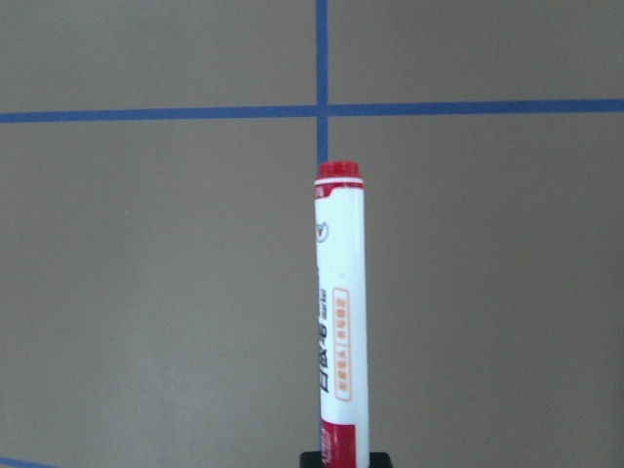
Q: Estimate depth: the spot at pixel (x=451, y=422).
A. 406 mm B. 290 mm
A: A
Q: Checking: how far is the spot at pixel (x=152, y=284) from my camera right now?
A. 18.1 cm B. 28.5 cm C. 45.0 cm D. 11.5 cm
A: C
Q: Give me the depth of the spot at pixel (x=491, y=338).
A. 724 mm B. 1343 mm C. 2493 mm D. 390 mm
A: D
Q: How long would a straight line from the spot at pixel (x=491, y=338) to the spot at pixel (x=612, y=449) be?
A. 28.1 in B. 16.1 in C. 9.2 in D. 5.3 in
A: D
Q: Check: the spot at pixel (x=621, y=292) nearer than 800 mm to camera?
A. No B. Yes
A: B
